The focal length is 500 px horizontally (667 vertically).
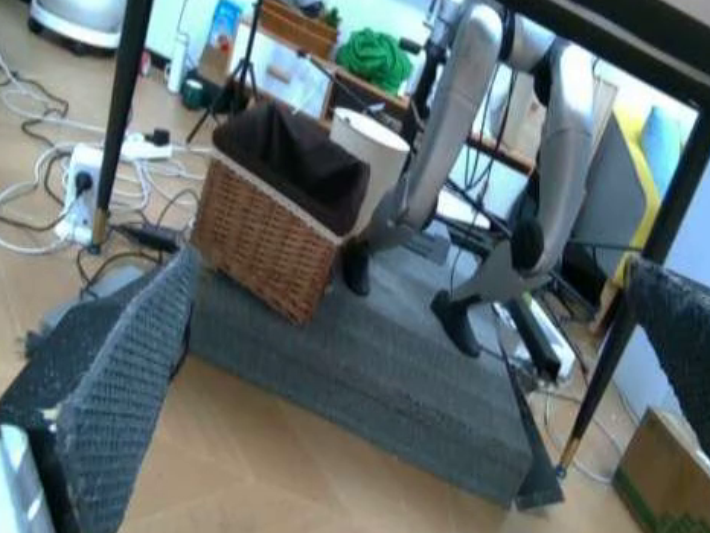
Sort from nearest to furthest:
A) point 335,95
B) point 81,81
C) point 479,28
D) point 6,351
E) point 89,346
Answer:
point 89,346 → point 6,351 → point 479,28 → point 81,81 → point 335,95

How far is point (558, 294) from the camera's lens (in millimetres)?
2238

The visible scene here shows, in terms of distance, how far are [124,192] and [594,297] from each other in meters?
1.916

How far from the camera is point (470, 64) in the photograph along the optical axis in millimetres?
1022

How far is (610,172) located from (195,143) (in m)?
1.860

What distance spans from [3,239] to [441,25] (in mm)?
1056

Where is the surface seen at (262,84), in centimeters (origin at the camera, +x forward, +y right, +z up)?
(231.8, -43.1, 64.4)

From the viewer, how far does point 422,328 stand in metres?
1.297

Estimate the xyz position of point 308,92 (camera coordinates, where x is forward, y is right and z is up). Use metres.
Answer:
(2.306, -0.215, 0.614)

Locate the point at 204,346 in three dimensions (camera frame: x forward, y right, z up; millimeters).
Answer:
(1047, -316, -126)

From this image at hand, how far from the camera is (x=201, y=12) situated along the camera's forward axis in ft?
8.321

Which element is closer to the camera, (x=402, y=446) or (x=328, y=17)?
(x=402, y=446)

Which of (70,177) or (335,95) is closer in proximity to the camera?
(70,177)

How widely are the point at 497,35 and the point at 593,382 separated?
2.086ft

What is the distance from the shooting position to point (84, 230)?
1189 mm

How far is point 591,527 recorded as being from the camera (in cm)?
113.9

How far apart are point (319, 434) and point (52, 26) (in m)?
2.003

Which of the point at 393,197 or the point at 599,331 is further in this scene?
the point at 599,331

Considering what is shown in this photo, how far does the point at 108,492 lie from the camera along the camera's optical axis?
0.083 meters

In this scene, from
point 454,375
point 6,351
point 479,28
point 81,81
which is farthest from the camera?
point 81,81

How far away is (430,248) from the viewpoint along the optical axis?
66.63 inches

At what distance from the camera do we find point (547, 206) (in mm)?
1095

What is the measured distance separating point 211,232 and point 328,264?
0.839 ft
